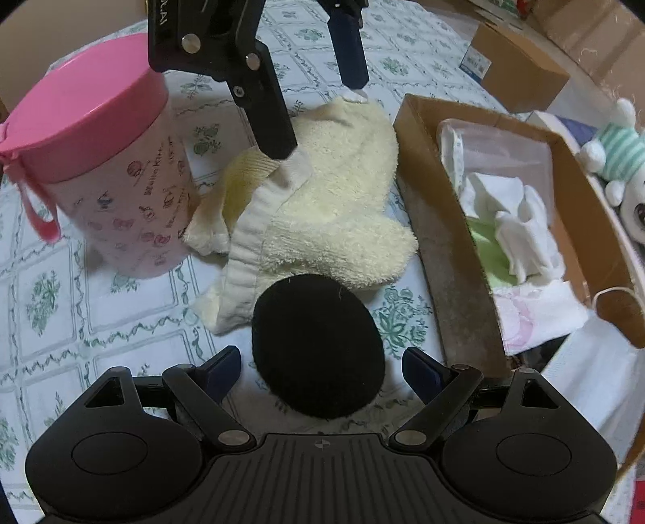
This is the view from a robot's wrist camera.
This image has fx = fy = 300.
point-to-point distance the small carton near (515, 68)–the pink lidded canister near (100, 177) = 0.491 m
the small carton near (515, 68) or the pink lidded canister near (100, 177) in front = The pink lidded canister
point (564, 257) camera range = 0.237 m
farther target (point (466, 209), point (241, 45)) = Point (466, 209)
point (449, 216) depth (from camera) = 0.166 m
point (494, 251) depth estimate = 0.210 m
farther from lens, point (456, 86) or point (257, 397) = Point (456, 86)
